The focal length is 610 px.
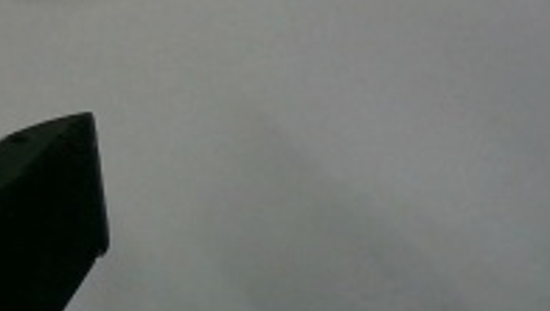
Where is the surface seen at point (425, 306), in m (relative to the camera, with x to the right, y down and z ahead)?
(0.027, 0.027, 0.109)

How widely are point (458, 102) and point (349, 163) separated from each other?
2.7cm

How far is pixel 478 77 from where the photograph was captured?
127 mm

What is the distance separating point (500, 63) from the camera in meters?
0.127

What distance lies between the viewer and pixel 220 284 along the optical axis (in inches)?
4.71

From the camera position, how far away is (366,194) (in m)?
0.121

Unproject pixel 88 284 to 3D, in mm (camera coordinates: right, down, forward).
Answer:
(-35, 25, 126)

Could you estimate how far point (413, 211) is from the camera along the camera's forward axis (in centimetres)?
11.7

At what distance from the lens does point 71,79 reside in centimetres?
15.0

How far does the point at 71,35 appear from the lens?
0.516 feet

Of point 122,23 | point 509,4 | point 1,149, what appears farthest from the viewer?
point 122,23

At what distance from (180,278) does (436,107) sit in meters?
0.061

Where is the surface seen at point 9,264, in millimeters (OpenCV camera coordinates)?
(-29, 12, 73)

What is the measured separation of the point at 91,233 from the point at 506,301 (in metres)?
0.070

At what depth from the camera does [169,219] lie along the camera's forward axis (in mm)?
128

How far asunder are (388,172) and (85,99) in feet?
0.240

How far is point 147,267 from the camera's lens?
0.408 feet

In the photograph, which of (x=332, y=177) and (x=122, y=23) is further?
(x=122, y=23)

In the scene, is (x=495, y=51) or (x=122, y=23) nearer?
(x=495, y=51)

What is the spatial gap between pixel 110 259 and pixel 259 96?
4.5 cm

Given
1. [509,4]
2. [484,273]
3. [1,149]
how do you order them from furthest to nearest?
[509,4], [484,273], [1,149]

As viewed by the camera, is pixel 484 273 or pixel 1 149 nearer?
pixel 1 149

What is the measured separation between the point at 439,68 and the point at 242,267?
2.31 inches
